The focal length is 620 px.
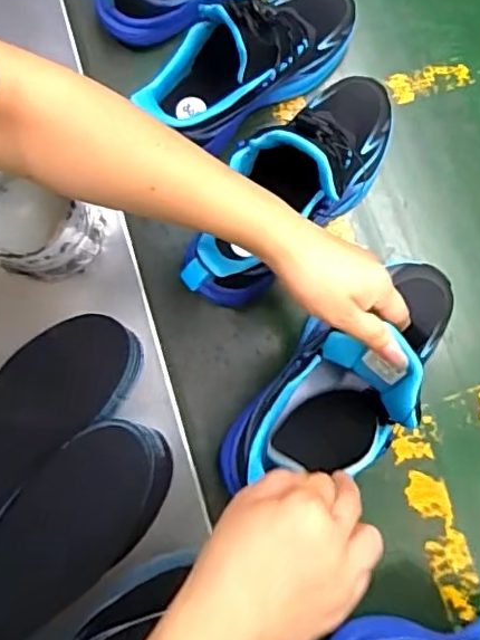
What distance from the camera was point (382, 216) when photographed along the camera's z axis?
22.35 inches

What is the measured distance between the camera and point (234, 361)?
1.845 feet

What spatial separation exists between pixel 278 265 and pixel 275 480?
12.2 centimetres

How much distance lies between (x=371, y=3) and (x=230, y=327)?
351 mm

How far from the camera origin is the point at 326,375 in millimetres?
541

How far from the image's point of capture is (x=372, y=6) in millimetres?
572

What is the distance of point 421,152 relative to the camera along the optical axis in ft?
1.853

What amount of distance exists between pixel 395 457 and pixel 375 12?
41.8cm

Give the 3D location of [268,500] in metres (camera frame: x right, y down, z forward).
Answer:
(0.016, 0.089, 0.352)

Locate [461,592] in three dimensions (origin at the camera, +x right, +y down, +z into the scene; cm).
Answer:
(18.2, 21.2, 56.3)

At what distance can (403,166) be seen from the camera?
565 mm

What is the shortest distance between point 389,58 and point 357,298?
0.304m

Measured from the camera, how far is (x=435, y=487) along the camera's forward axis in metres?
0.561

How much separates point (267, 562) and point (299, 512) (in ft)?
0.088

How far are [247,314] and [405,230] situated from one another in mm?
165

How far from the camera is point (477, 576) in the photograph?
0.563m

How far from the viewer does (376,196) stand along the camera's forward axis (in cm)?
56.9

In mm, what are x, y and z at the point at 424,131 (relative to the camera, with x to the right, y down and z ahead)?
(179, -182, 566)
